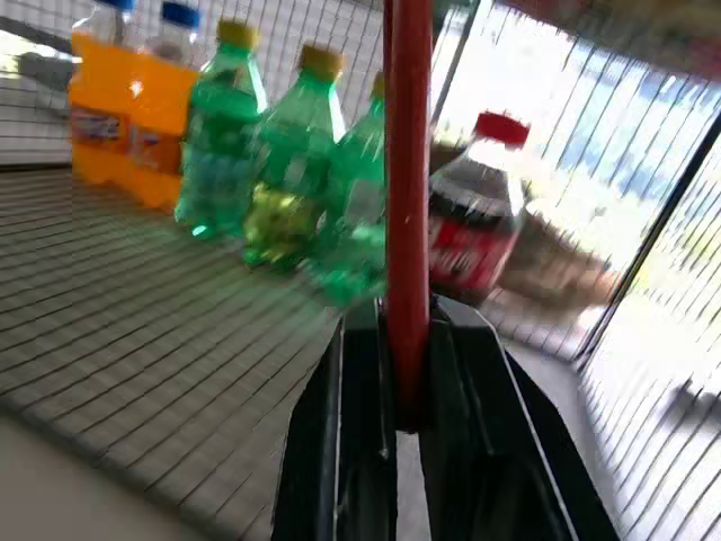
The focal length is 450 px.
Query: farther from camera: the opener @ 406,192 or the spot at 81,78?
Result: It would be the spot at 81,78.
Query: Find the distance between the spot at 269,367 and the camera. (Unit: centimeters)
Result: The depth is 21.6 centimeters.
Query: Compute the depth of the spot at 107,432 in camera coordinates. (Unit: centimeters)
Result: Estimated at 16.4 centimeters.
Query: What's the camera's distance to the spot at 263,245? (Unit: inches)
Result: Close to 13.8 inches.
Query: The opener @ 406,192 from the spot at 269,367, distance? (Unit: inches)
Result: Just about 6.4 inches.
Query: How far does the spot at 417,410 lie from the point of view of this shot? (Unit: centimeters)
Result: Looks like 7.5 centimeters.
